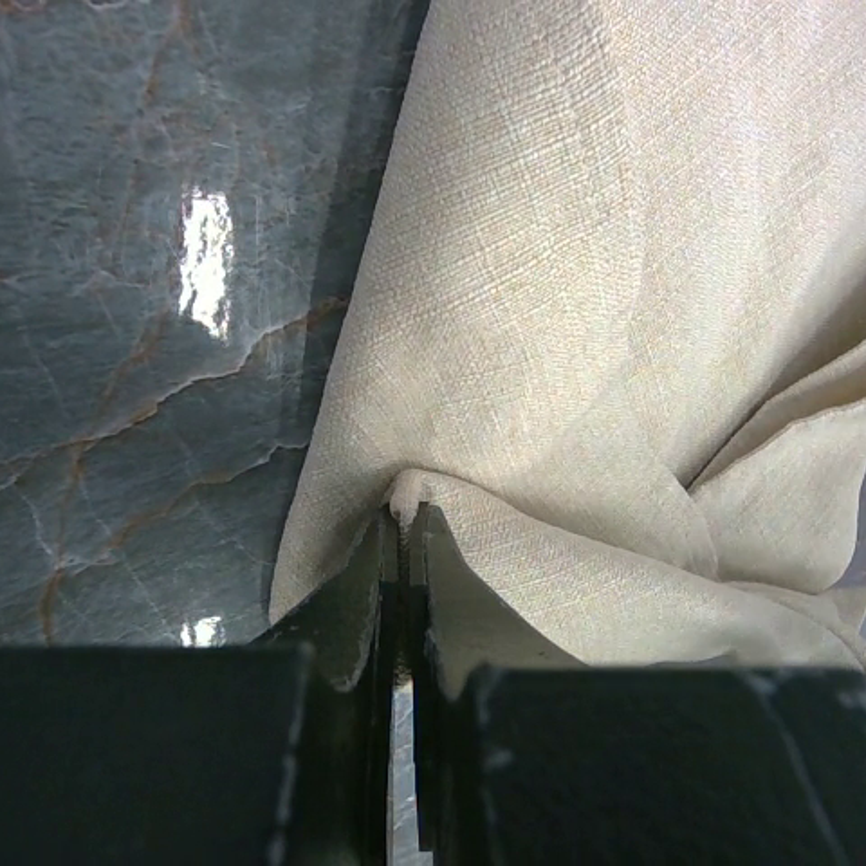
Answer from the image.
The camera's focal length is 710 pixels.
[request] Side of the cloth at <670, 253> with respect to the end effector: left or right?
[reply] right
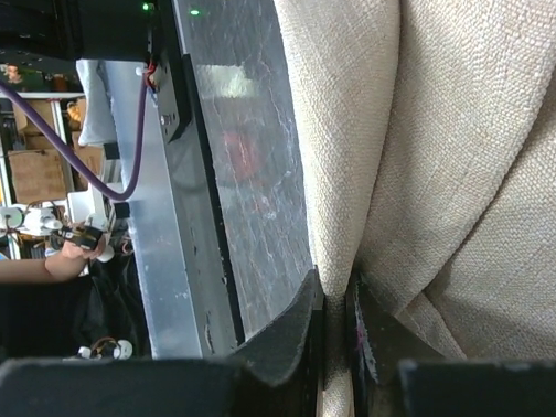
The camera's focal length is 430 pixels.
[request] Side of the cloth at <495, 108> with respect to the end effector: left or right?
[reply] right
